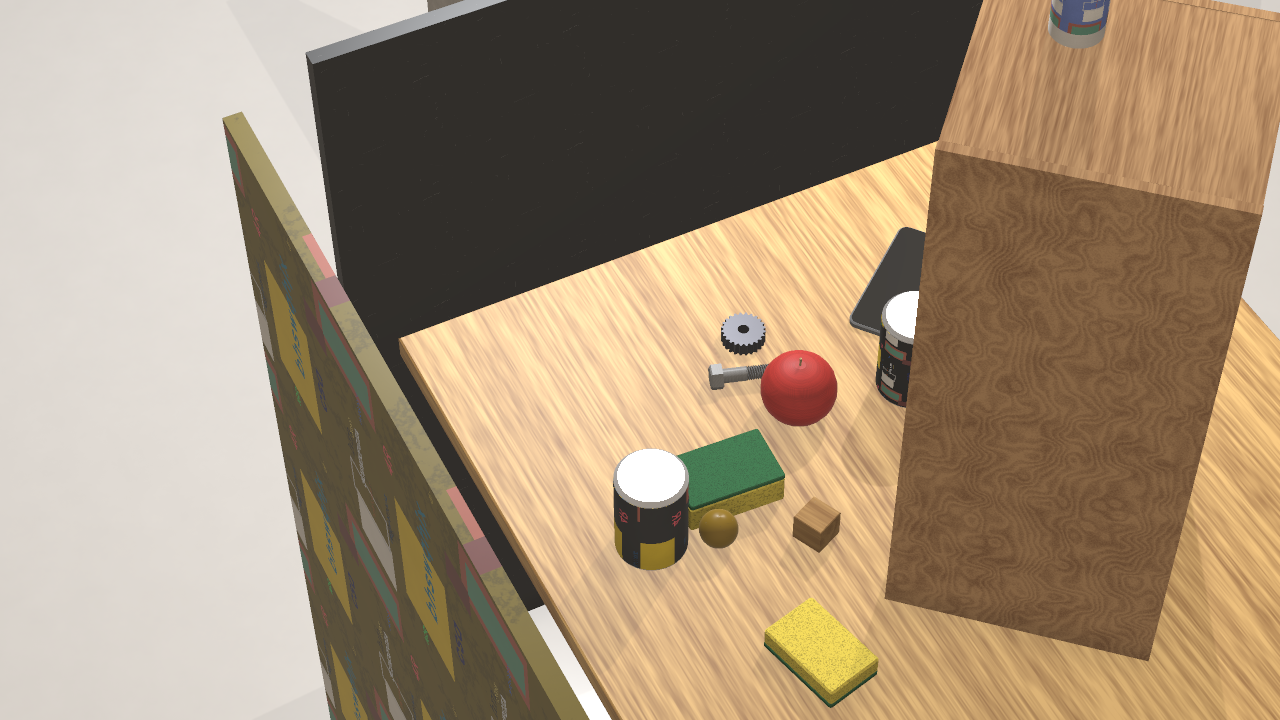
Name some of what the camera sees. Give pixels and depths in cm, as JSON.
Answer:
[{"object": "sponge", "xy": [821, 652], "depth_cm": 244.6}, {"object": "bolt", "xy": [733, 374], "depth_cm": 268.6}]

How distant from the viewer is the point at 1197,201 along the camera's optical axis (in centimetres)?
201.0

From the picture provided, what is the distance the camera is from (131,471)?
3666mm

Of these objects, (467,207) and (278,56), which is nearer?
(467,207)

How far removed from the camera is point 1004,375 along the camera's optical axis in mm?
2225

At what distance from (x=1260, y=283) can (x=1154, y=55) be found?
1.849 m

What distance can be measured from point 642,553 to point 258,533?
1203 millimetres

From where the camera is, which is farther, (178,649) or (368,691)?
(178,649)

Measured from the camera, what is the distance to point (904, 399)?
2.664 metres

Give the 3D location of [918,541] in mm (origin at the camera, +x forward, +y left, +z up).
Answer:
(2435, -266, -173)

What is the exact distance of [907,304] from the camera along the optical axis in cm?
262.7

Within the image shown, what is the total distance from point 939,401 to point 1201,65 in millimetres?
380

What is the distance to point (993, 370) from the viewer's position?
87.59 inches

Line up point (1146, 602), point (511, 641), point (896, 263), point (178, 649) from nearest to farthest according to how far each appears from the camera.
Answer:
point (511, 641)
point (1146, 602)
point (896, 263)
point (178, 649)

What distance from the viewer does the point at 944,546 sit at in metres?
2.429

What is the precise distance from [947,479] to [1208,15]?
1.606 ft

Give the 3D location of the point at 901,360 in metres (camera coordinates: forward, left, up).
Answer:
(2.621, -0.269, -0.001)

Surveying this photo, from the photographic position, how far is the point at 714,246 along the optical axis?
2.834 metres
